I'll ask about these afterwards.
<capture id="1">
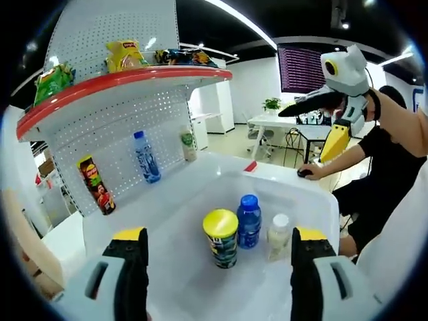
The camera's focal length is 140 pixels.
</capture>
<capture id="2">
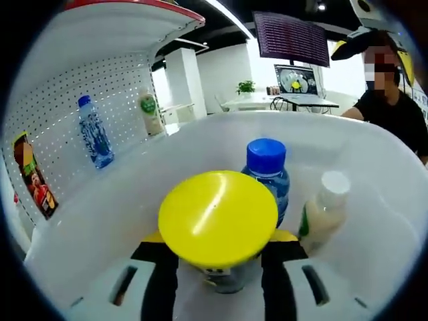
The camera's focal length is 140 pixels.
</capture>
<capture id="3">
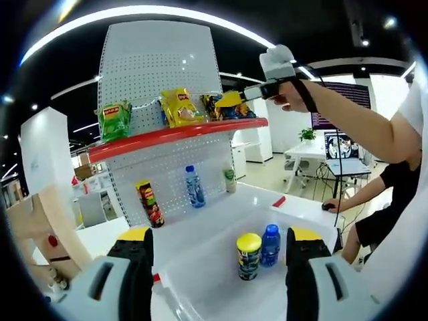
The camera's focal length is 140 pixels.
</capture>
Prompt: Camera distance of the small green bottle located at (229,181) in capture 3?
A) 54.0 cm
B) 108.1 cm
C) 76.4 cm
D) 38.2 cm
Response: C

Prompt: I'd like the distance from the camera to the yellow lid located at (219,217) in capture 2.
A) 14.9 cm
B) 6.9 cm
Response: B

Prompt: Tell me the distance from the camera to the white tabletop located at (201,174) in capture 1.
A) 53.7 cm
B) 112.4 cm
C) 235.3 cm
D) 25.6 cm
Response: A

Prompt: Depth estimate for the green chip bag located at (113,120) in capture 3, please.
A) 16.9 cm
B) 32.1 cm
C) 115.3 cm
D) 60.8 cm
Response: B

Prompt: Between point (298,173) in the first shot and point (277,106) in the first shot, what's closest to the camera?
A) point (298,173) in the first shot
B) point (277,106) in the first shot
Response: A

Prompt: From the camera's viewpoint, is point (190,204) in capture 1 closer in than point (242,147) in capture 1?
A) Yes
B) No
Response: A

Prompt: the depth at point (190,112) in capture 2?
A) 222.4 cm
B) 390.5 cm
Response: B

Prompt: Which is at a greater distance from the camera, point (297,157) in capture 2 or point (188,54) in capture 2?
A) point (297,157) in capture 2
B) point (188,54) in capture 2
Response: B

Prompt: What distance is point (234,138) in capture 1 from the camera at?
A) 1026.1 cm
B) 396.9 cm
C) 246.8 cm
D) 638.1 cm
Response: B

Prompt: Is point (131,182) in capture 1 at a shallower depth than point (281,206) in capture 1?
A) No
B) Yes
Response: A

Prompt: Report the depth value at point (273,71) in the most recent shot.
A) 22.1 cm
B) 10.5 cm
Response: A

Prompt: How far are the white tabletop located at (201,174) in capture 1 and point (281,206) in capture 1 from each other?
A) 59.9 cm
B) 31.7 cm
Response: B

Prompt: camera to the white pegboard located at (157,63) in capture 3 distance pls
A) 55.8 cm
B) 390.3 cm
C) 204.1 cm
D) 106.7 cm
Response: A

